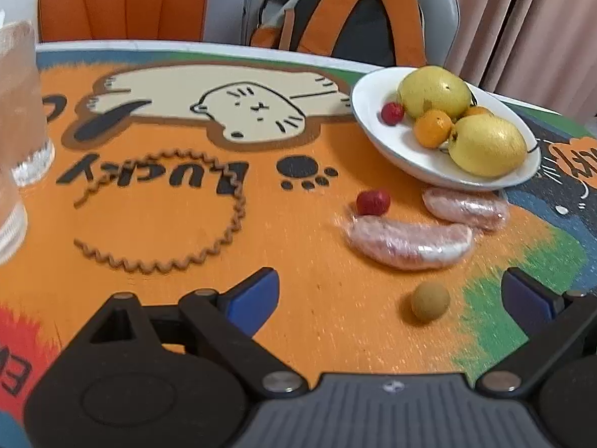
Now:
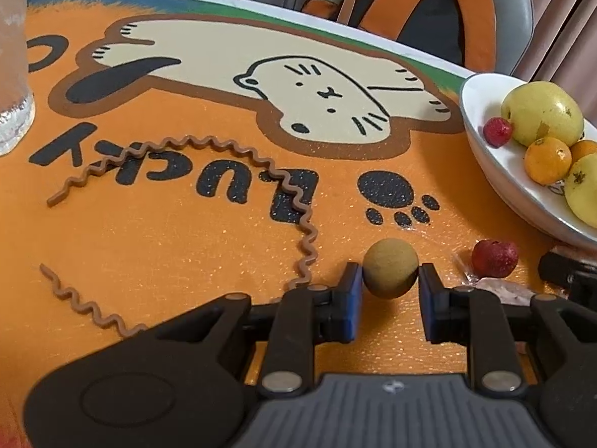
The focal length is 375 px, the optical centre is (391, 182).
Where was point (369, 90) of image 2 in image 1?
[291, 99]
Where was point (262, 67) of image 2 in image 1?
[210, 96]
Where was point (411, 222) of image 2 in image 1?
[314, 186]
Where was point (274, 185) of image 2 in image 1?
[218, 173]
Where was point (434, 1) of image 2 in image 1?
[364, 11]
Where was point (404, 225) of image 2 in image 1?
[309, 188]
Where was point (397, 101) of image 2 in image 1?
[314, 103]
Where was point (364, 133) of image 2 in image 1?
[284, 131]
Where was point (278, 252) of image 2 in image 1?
[221, 213]
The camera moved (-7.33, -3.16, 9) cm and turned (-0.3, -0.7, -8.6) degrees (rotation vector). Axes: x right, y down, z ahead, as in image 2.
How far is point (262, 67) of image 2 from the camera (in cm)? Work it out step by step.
Same point in image 1: (210, 96)
Lens distortion: too large to triangulate
Depth by eye ≈ 28.0 cm
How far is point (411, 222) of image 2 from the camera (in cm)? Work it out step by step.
Same point in image 1: (314, 186)
Lens distortion: small
Without the rotation = (314, 186) rotated by (0.3, 0.7, 8.6) degrees = (319, 173)
Parallax in x = 319 - 411 = -92 px
Pixels from centre = 319 - 391 = -72 px
Depth = (focal length · move right - pixels from centre · move ahead) / parallax = (375 · (-7.33) - (-72) · 9) / (-92) = (-2748.75 - (-648)) / (-92) = -2100.75 / (-92) = 22.8 cm
